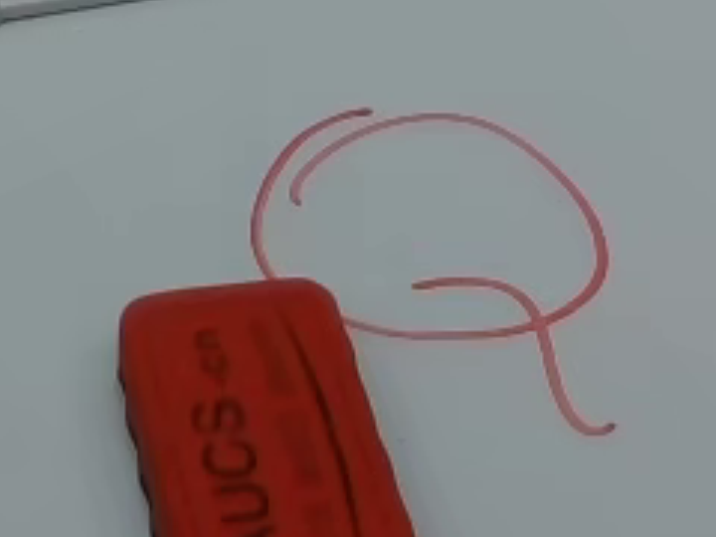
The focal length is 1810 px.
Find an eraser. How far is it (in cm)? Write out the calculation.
Pixel: (269, 481)
Endpoints: (149, 509), (385, 456)
Size in the image = √((385 - 149)² + (509 - 456)²) = 242 px
Physical size ≈ 5.9 cm
Distance from the camera = focal length × physical size / size in the image = 1810 × 5.9 / 242 = 44.1 cm
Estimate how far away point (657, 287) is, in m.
0.505
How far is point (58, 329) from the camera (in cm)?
49.1
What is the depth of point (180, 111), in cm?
54.6
